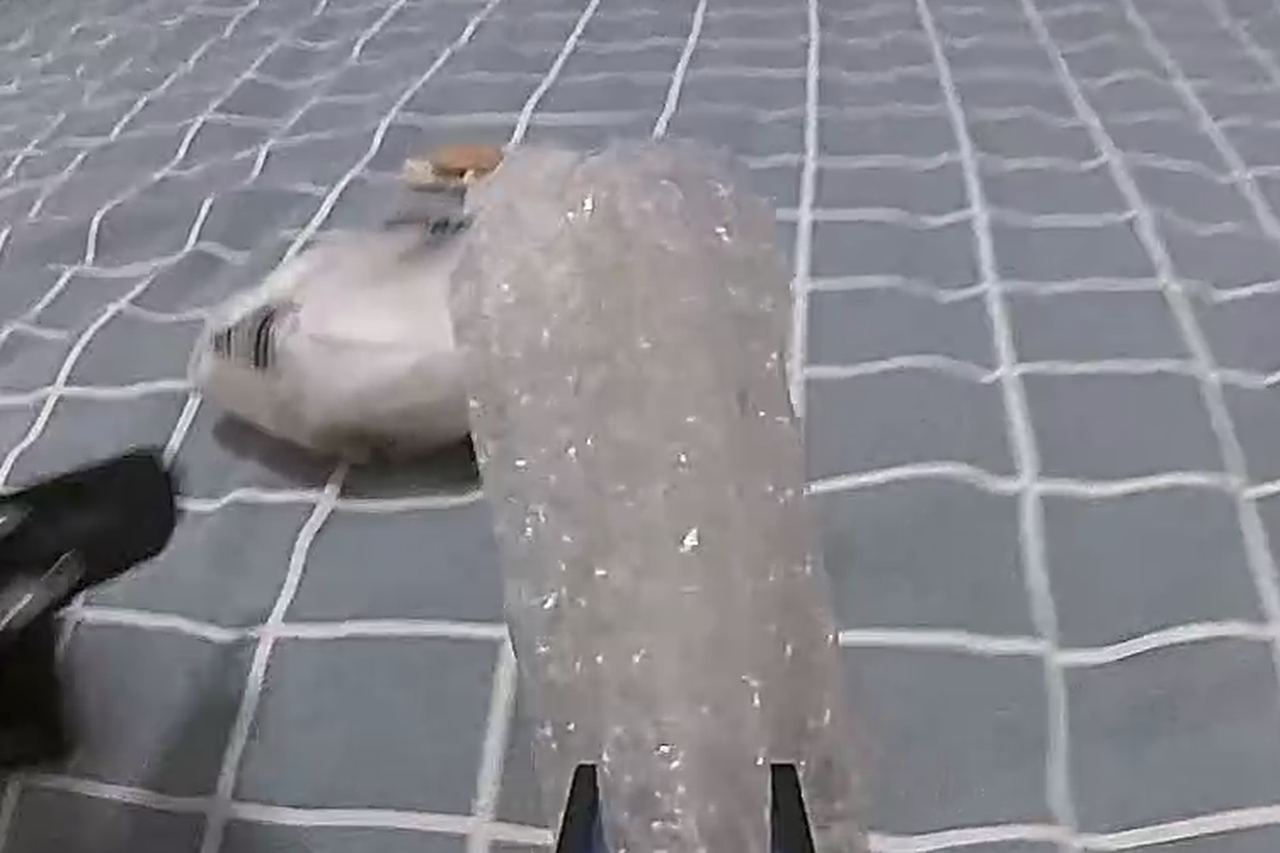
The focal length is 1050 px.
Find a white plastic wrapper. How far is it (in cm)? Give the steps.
Position in the image: (644, 624)
Endpoints: (513, 639), (828, 597)
Span in pixels = √((828 − 513)² + (639 − 597)²) = 318 px
Physical span ≈ 4.2 cm
Distance from the camera = focal length × physical span / span in pixels = 1050 × 4.2 / 318 = 13.9 cm
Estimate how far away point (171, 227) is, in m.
0.313
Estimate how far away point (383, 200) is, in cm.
30.7
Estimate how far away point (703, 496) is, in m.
0.139
